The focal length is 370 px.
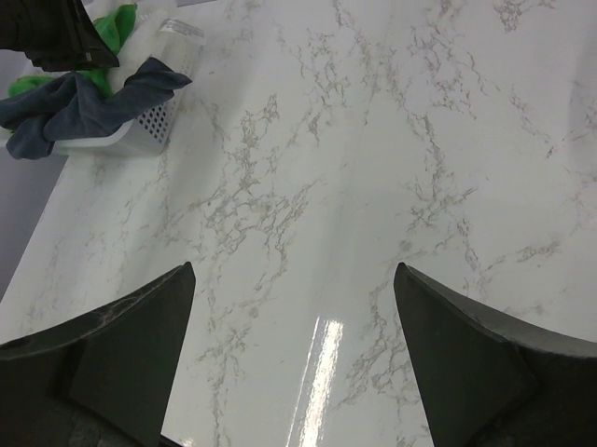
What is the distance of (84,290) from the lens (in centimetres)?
56.9

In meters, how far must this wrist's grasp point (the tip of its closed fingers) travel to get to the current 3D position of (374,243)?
0.277

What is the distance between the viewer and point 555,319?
32.2 centimetres

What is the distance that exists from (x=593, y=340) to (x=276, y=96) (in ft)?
1.544

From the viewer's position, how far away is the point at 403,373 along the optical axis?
1.165 feet

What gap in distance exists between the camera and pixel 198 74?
2.091 feet

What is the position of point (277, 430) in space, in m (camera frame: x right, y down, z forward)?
(-0.020, 0.219, 0.384)

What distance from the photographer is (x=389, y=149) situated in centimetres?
44.3

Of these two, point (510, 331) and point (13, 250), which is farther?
point (13, 250)

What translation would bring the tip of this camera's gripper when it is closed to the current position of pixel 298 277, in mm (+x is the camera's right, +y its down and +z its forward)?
(3, 42, 285)

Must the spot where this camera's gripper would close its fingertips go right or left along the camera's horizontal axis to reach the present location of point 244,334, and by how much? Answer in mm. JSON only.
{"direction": "left", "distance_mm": 60}

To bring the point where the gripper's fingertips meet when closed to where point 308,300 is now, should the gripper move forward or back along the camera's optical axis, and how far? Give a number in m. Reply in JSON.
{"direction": "forward", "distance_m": 0.270}

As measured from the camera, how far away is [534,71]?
404 mm

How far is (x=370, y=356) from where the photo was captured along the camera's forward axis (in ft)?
1.222

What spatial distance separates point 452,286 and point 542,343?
12.25 inches

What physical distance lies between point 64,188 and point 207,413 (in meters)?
0.513

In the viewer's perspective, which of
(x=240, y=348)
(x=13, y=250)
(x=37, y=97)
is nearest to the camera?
(x=240, y=348)

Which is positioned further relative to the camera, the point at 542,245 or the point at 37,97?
the point at 37,97

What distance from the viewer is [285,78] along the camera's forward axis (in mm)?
551

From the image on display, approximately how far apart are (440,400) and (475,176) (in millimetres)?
340

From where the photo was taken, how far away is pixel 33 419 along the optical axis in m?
0.062

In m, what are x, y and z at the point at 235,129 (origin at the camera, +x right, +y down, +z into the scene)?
(-0.093, -0.144, 0.556)

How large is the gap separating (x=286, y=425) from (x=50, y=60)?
1.648 feet

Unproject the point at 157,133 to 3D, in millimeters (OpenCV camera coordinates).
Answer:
(-223, -145, 580)

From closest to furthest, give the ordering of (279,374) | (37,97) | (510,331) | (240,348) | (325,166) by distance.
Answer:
(510,331), (279,374), (240,348), (325,166), (37,97)

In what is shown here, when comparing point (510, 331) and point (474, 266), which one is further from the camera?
point (474, 266)

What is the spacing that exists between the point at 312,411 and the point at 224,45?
0.590 m
